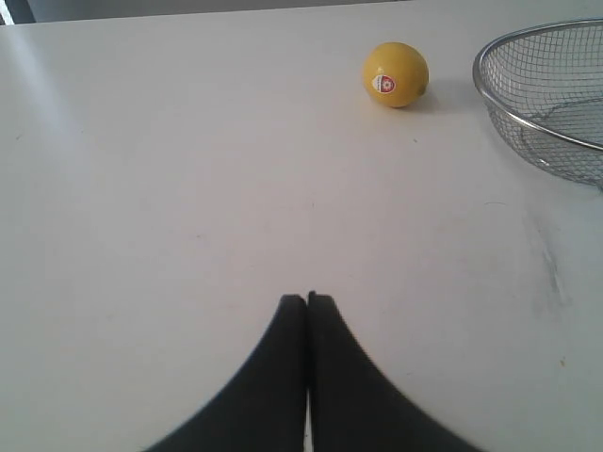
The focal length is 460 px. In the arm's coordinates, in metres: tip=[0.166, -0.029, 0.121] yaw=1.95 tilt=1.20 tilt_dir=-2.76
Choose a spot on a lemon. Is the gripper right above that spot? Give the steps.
Lemon: pixel (397, 73)
Where the gripper would land: below the picture
Gap right in the picture: about 0.083 m
Gap up in the picture: about 0.318 m
Picture right, in the arm's axes = (cos(yaw), sin(yaw)) = (cos(1.95), sin(1.95)) = (-0.370, 0.929)
Picture up, in the arm's axes = (-sin(yaw), cos(yaw)) = (-0.929, -0.370)
Move = gap right * picture right + gap up * picture up = 0.083 * (-0.370, 0.929) + 0.318 * (-0.929, -0.370) = (-0.326, -0.041) m
New position = tip + move = (0.166, -0.029) + (-0.326, -0.041) = (-0.160, -0.070) m
Distance to move = sqrt((-0.326)^2 + (-0.041)^2) = 0.329 m
Lined up (within 0.02 m)? 0.329 >= 0.02, so no
